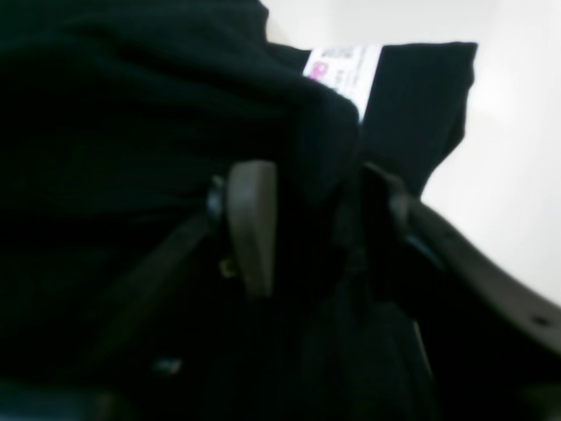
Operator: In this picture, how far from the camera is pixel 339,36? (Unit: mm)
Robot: Approximately 162 mm
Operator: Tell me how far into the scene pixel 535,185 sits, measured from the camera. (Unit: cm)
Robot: Approximately 16.4 cm
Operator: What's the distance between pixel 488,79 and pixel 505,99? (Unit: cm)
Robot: Approximately 1.5 cm
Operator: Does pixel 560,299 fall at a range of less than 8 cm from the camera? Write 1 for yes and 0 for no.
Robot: 0
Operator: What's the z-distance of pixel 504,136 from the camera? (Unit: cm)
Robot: Approximately 16.6 cm
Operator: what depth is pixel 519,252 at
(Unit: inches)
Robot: Approximately 6.2 in
